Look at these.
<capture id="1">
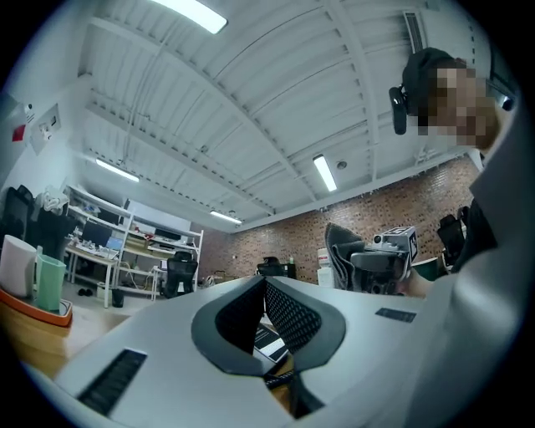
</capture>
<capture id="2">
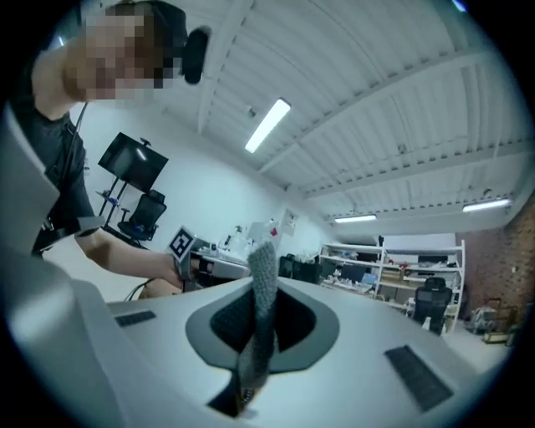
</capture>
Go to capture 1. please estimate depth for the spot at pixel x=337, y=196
around 3.26 m
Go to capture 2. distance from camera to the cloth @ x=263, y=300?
around 0.08 m
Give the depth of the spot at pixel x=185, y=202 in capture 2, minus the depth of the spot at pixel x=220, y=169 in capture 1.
-0.46 m
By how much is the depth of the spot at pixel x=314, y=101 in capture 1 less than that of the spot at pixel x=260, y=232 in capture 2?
1.07 m
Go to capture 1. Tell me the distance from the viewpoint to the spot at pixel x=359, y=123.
around 1.61 m
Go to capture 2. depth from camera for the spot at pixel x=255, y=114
around 1.54 m
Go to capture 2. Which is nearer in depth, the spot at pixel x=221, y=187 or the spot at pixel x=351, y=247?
the spot at pixel x=221, y=187
